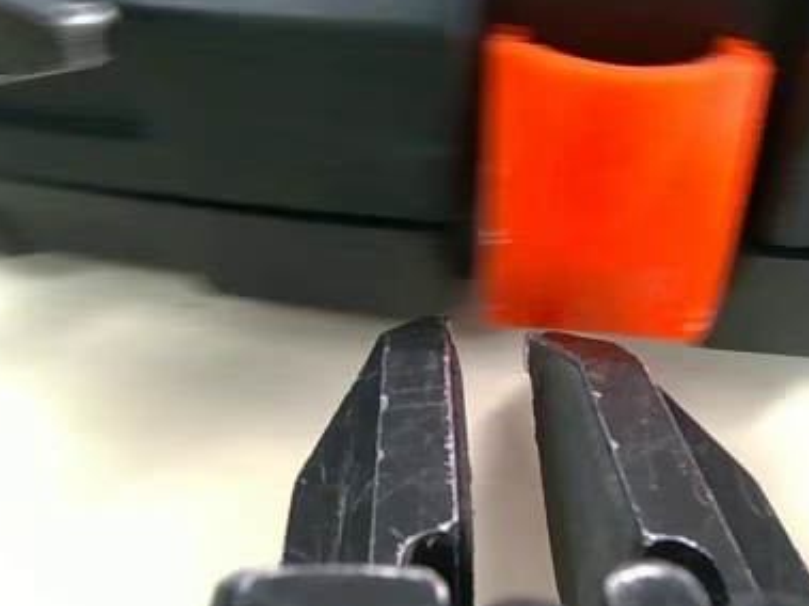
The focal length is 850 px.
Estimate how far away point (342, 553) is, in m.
0.062
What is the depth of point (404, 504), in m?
0.066
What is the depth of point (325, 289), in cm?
12.6
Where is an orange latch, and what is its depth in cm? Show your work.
Position in the image: (615, 184)
Opposite edges: (478, 179), (750, 192)
Apparent span = √((750 − 478)² + (192 − 179)²) = 272 px
Real span ≈ 3.0 cm
Distance from the camera = focal length × real span / apparent span = 850 × 3.0 / 272 = 9.4 cm
